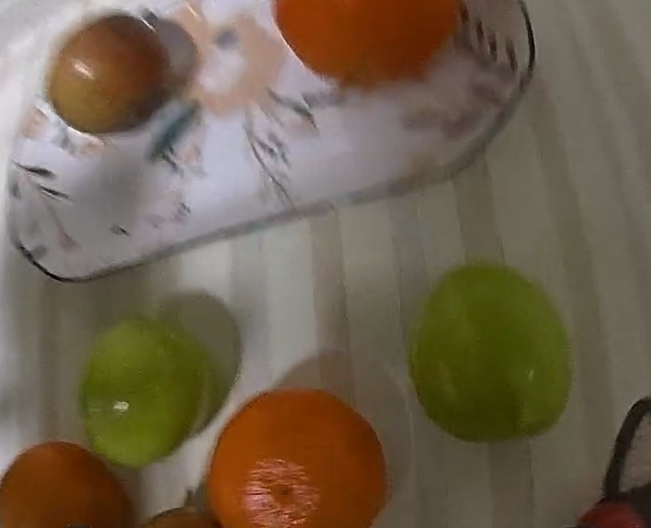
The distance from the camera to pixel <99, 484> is 221 mm.
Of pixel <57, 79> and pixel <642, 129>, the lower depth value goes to pixel <642, 129>.
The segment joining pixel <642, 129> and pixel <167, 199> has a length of 220 mm.
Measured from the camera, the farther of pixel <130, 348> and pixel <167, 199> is pixel <167, 199>.
